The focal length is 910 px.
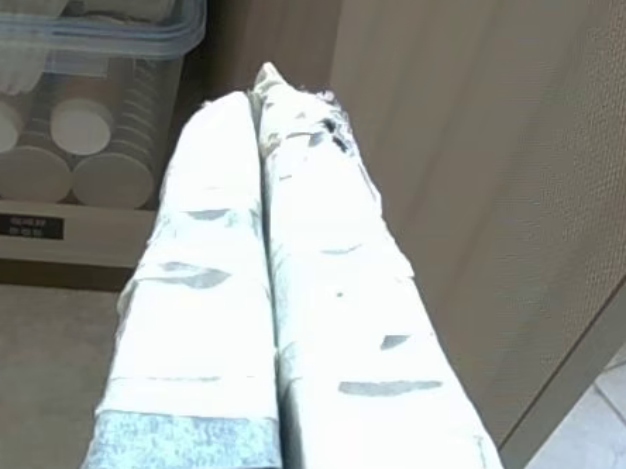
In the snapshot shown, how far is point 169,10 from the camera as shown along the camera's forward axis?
832mm

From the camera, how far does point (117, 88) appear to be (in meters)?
0.747

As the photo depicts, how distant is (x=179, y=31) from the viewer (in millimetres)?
712

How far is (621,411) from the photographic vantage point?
95.1 centimetres

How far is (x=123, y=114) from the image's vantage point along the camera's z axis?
77.3 cm

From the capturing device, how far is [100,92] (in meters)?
0.755

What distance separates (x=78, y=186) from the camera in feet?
2.736

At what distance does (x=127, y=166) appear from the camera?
2.701 feet

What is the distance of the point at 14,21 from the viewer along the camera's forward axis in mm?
684
